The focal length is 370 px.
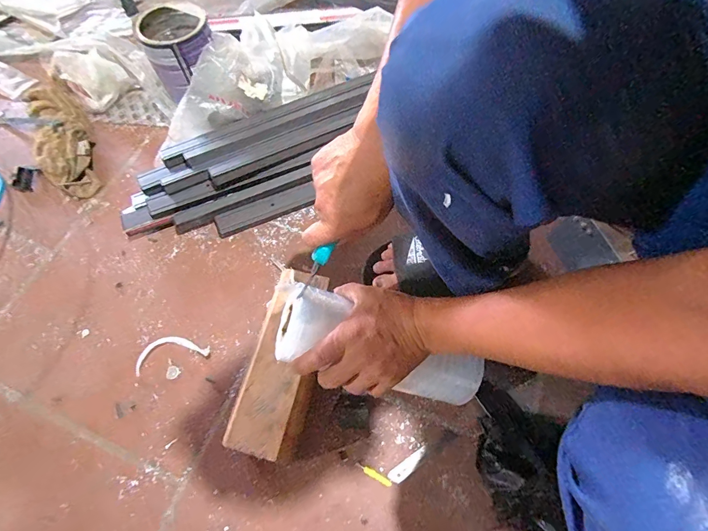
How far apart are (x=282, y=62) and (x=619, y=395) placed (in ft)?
2.474

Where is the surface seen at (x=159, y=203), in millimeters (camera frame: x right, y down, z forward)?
(-322, -102, 614)

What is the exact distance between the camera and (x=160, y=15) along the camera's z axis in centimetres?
67.3

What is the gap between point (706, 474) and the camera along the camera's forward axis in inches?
6.96

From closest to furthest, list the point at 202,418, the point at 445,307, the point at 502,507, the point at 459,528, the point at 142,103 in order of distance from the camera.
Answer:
the point at 445,307, the point at 502,507, the point at 459,528, the point at 202,418, the point at 142,103

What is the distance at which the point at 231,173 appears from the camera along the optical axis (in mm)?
611

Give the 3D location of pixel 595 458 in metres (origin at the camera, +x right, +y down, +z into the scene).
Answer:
(0.148, 0.118, 0.228)

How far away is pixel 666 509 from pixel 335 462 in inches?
15.42

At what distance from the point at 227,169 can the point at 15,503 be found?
1.747 ft

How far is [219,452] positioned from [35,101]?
753 mm

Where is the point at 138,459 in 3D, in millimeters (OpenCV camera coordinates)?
(-288, 260, 497)

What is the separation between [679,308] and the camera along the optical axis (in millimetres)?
195

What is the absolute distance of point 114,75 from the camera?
0.740 m

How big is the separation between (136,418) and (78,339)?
16.3cm

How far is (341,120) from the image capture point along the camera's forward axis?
678 mm

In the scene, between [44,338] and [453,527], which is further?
[44,338]

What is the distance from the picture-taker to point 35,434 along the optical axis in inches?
19.97

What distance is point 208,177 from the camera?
620mm

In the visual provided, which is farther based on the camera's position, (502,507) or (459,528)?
(459,528)

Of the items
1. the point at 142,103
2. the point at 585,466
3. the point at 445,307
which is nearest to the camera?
the point at 585,466

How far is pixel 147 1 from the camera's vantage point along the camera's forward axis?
934 mm

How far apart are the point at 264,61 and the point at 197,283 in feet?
1.446

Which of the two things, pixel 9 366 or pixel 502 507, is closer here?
pixel 502 507
